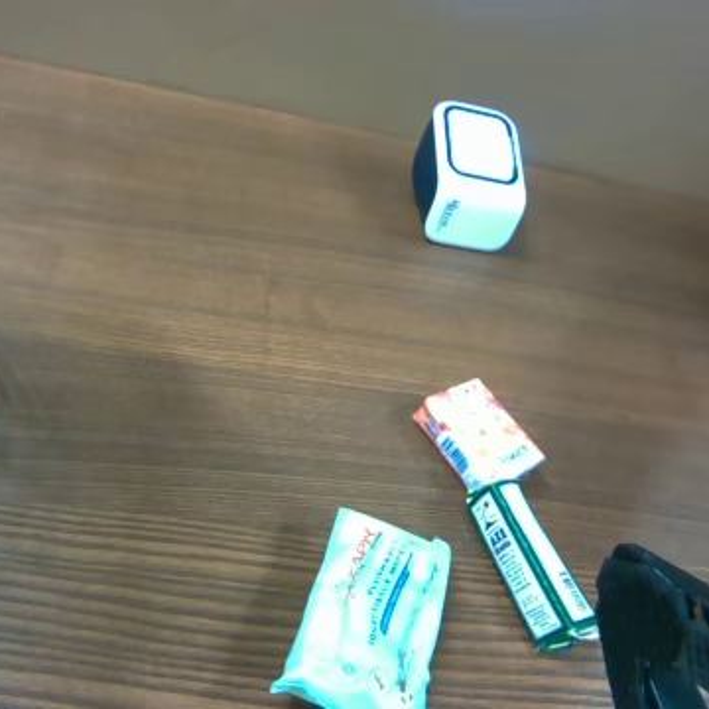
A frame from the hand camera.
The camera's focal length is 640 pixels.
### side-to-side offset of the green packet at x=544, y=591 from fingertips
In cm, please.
right: 15.4 cm

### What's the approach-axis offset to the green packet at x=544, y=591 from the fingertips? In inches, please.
about 7.7 in

